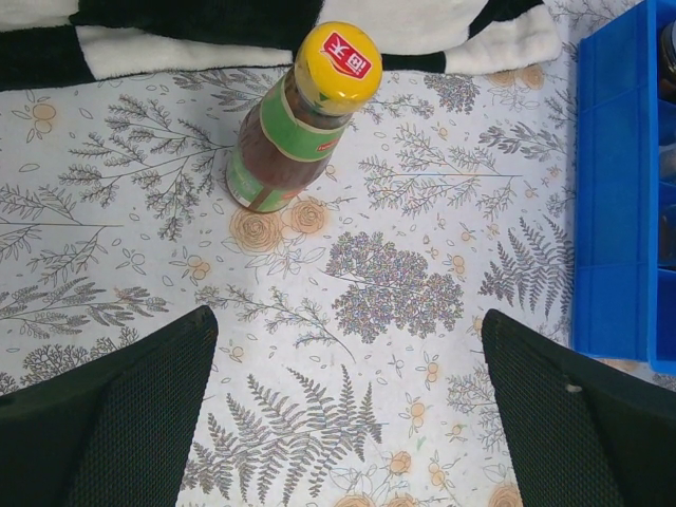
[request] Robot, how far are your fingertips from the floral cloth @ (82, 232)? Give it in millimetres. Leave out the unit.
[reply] 236
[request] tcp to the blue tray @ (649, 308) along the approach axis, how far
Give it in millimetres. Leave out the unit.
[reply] 124
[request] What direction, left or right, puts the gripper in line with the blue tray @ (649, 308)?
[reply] right
